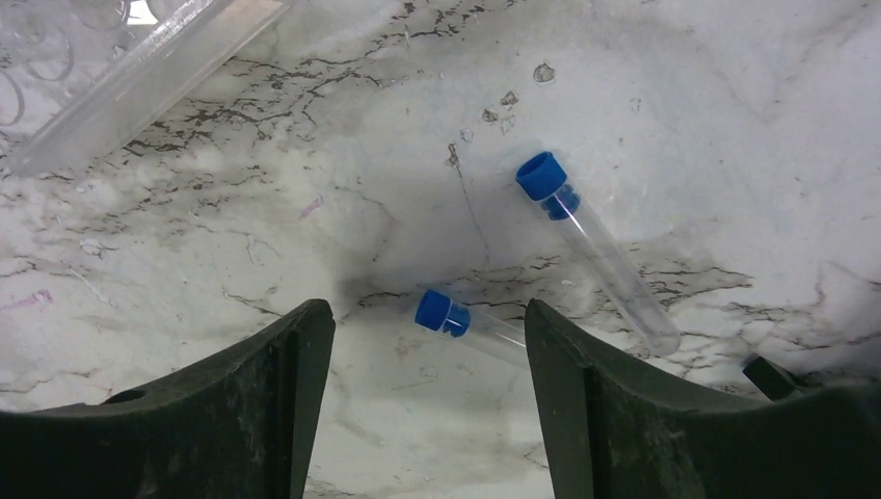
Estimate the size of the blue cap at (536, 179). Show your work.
Physical size ≈ 1.2 cm
Opposite edges: (523, 189), (558, 164)
Size in the image = √((558 − 523)² + (189 − 164)²) = 43 px
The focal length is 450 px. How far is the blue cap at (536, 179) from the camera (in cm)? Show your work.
Depth = focal length × physical size ÷ size in the image = 450 × 1.2 ÷ 43 = 12.6 cm
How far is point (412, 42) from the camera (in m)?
0.13
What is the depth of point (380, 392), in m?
0.18
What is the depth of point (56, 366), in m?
0.18
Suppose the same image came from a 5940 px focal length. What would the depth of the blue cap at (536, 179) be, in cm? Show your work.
Depth = focal length × physical size ÷ size in the image = 5940 × 1.2 ÷ 43 = 165.8 cm
